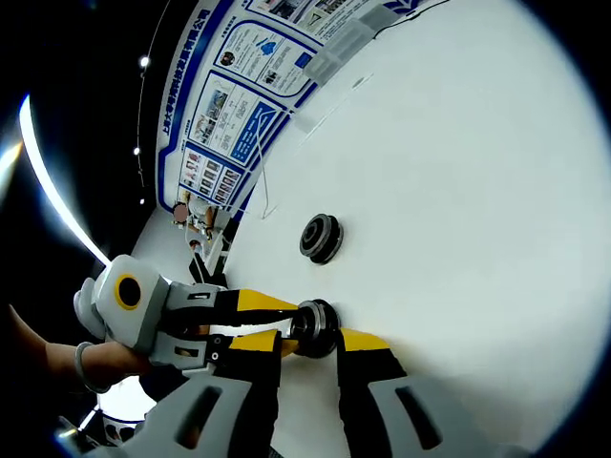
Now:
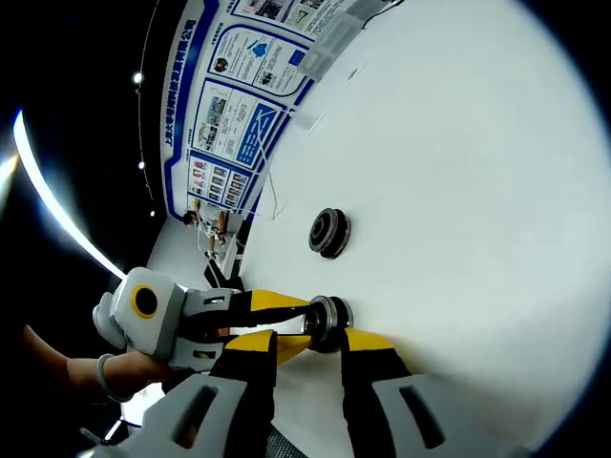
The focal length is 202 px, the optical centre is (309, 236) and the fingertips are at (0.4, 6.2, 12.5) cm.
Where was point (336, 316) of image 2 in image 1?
[325, 321]
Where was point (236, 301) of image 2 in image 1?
[222, 299]
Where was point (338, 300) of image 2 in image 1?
[327, 305]
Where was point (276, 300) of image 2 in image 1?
[264, 301]
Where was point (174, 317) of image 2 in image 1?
[156, 310]
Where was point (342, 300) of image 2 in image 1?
[331, 305]
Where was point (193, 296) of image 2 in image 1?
[177, 289]
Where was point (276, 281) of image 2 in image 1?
[261, 281]
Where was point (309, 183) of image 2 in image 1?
[304, 186]
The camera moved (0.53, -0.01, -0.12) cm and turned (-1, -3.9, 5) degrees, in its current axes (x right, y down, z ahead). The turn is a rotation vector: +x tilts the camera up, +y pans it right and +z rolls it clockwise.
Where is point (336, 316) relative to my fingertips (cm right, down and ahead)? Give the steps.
Match in image 1: (325, 321)
Lens distortion: too large to triangulate
Estimated depth ≈ 12.3 cm
Right of the camera ≈ 1.8 cm
Down from the camera ≈ 5.2 cm
Offset = (right, down, depth) - fingertips = (1.8, 5.2, 12.3) - (0.4, 6.2, 12.5) = (1.4, -1.0, -0.2) cm
Would the fingertips close on that exact spot? yes
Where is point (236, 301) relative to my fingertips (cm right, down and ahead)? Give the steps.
Match in image 1: (222, 299)
Lens distortion: small
With the camera's turn undone = (222, 299) rotated by (1, 3.9, -5) degrees = (244, 300)
Parallax in x = 244 - 236 = 8 px, too small to triangulate
Estimated depth ≈ 15.3 cm
Right of the camera ≈ -6.0 cm
Down from the camera ≈ 5.4 cm
Offset = (right, down, depth) - fingertips = (-6.0, 5.4, 15.3) - (0.4, 6.2, 12.5) = (-6.4, -0.8, 2.8) cm
Would the fingertips close on that exact spot? no
